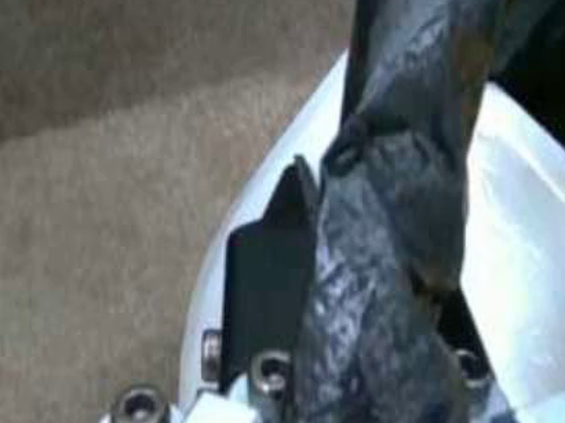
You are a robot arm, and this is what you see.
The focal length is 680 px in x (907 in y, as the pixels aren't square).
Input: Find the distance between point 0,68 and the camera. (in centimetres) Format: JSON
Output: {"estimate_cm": 48.8}
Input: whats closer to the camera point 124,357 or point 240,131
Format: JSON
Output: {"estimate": "point 124,357"}
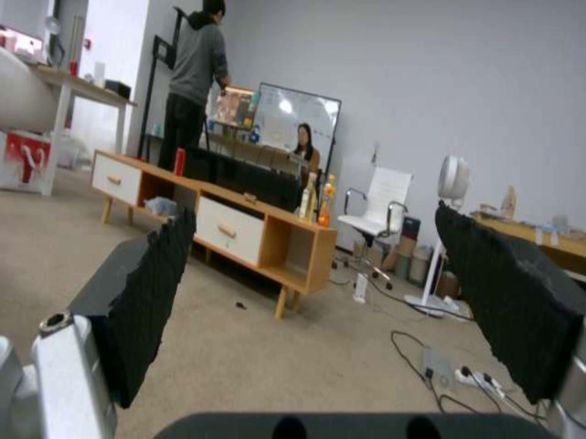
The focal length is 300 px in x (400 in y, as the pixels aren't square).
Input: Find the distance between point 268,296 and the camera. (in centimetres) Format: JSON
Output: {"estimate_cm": 167.9}
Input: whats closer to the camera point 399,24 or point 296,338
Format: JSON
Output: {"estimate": "point 296,338"}
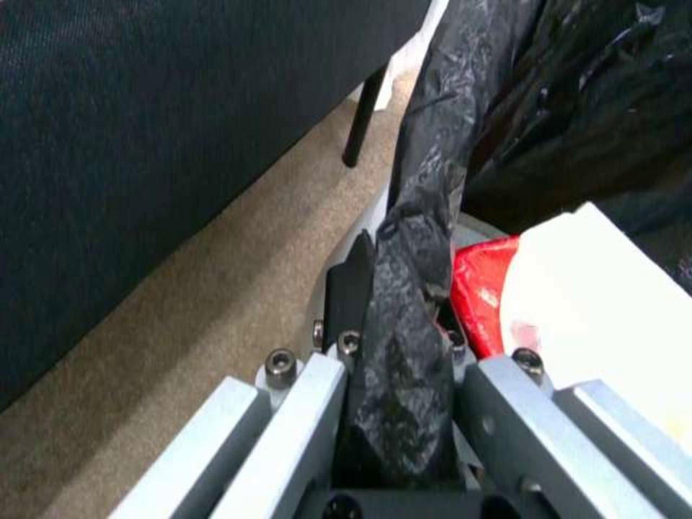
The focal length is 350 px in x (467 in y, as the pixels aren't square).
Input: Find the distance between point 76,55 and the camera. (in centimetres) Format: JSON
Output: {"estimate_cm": 12.9}
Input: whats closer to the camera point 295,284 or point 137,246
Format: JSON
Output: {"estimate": "point 137,246"}
